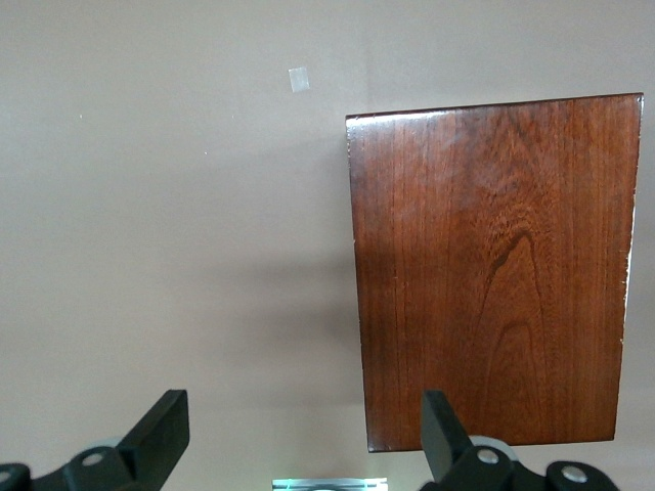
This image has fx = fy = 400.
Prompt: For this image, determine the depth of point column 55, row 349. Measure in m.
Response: 0.637 m.

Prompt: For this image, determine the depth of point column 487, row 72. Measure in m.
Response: 0.530 m.

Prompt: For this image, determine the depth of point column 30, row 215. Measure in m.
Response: 0.592 m.

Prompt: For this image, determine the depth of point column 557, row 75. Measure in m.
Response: 0.528 m.

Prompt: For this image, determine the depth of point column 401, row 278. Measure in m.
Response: 0.377 m.

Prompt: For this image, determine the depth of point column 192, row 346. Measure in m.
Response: 0.628 m.

